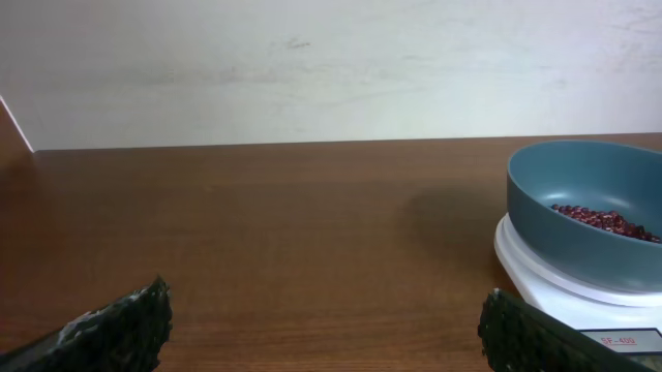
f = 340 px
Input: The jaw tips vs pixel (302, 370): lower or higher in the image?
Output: higher
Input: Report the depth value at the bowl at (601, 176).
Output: 34.3 centimetres
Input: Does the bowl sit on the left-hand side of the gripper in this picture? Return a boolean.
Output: false
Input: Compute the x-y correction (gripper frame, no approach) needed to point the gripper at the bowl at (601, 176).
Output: right: 27.9 centimetres, down: 6.9 centimetres
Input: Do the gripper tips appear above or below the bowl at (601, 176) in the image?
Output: below
